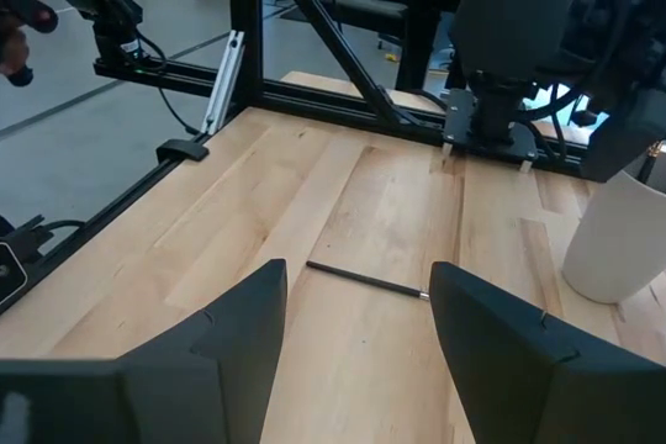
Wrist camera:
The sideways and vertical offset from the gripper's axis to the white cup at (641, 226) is 23 cm right and 5 cm down.
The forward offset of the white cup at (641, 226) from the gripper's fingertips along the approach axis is 19 cm.
